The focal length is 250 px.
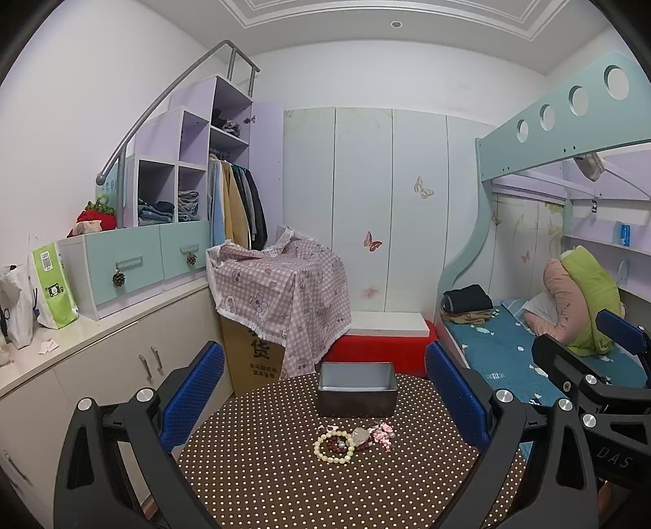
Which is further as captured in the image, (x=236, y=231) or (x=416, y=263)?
(x=416, y=263)

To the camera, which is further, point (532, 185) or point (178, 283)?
point (532, 185)

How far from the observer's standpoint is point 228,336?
121.0 cm

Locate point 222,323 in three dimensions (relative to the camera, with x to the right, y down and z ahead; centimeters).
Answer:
(-53.3, 25.9, 119.8)

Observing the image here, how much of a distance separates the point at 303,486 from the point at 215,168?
1.442 m

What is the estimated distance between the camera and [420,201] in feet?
5.230

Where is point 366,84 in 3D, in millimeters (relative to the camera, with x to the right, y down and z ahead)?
(298, -1401, 1480)

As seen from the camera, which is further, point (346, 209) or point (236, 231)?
point (346, 209)

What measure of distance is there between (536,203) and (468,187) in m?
0.639

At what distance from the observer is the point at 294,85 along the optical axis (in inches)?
61.58

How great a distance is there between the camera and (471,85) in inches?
51.62

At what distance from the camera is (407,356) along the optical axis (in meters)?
1.456

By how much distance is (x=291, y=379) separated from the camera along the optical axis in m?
0.538

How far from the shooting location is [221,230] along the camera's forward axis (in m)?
1.256

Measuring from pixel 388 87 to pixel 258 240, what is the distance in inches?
58.35

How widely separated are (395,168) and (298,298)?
1146mm

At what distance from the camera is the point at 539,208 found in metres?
1.386

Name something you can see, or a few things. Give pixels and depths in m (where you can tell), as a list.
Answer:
- cream bead bracelet [333,446]
- clear stone [360,436]
- empty grey box [357,389]
- pink checked cloth [281,285]: 1.043 m
- red bench [379,354]: 1.484 m
- brown polka-dot table [285,488]
